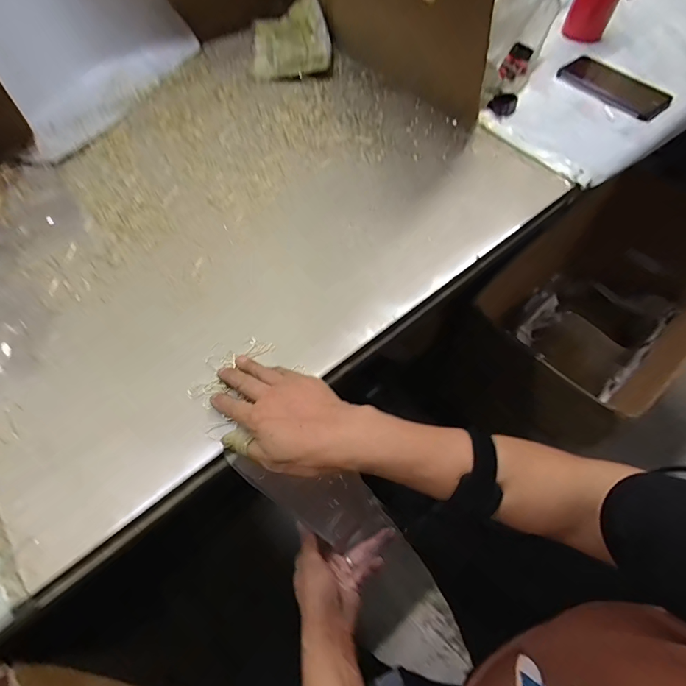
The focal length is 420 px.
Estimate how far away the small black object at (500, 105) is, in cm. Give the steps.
Endpoints: (486, 105), (516, 105)
Real size: about 4.5 cm
Apparent size = 516 - 486 = 30 px
Depth = focal length * real size / apparent size = 420 * 4.5 / 30 = 63.0 cm
